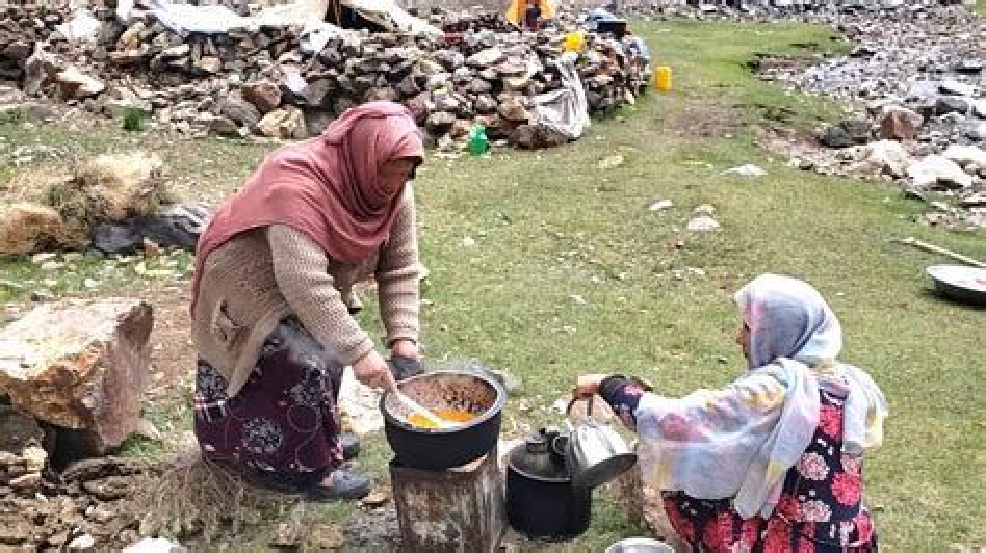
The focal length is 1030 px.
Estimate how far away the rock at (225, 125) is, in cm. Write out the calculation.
Endpoints: (209, 124), (238, 132)
Physical size ≈ 30.1 cm
Size in the image = sqrt((238 - 209)^2 + (132 - 124)^2) = 30 px
Distance from the camera = focal length * physical size / size in the image = 1030 * 30.1 / 30 = 1033.4 cm
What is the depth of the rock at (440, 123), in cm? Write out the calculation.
Endpoints: (425, 122), (455, 122)
Physical size ≈ 30.4 cm
Size in the image = 455 - 425 = 30 px
Distance from the camera = focal length * physical size / size in the image = 1030 * 30.4 / 30 = 1043.7 cm
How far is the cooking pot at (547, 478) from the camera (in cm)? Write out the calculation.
Endpoints: (547, 428), (547, 542)
Physical size ≈ 38.5 cm
Size in the image = 542 - 428 = 114 px
Distance from the camera = focal length * physical size / size in the image = 1030 * 38.5 / 114 = 347.9 cm
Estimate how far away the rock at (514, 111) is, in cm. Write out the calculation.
Endpoints: (497, 110), (527, 110)
Physical size ≈ 30.7 cm
Size in the image = 527 - 497 = 30 px
Distance from the camera = focal length * physical size / size in the image = 1030 * 30.7 / 30 = 1054.0 cm
